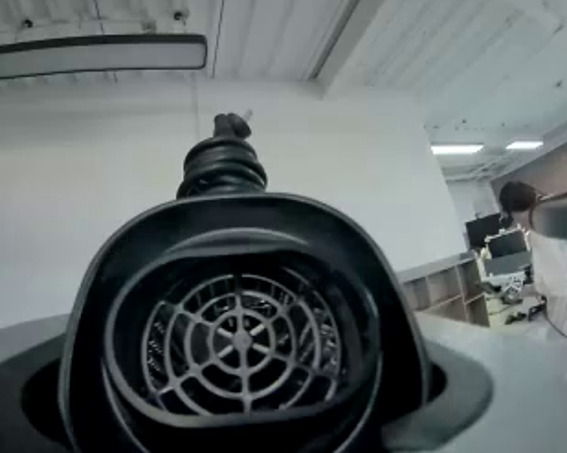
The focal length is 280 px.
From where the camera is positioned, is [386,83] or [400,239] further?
[386,83]

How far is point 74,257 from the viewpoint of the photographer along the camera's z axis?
38.30 inches

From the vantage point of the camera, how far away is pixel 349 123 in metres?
1.860

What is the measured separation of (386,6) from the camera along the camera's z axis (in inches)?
50.87

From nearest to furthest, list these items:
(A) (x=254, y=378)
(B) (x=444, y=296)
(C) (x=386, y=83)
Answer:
(A) (x=254, y=378) → (B) (x=444, y=296) → (C) (x=386, y=83)

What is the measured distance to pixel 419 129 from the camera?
228.8cm

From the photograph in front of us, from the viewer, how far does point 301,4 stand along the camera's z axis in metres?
1.347

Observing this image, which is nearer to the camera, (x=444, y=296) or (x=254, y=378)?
(x=254, y=378)

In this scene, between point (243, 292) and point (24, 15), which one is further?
point (24, 15)

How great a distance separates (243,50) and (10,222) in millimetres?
1661

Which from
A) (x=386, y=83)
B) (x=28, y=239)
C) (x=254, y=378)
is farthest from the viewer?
(x=386, y=83)

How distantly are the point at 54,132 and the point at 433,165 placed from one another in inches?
106.58

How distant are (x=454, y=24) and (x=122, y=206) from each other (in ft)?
7.998

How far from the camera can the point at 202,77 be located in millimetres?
1403

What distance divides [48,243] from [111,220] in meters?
0.285

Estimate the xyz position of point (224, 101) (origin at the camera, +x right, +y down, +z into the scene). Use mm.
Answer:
(-328, -706, 1438)

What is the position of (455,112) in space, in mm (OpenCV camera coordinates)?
(2067, -1245, 2852)

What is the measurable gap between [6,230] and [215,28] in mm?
1623

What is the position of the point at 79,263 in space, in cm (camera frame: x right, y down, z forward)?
(-82.6, 18.4, 98.0)

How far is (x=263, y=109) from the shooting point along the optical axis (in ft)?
5.083

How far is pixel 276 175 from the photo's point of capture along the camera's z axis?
1495 mm

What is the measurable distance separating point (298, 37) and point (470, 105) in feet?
7.657

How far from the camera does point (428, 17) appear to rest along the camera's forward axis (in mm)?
1458
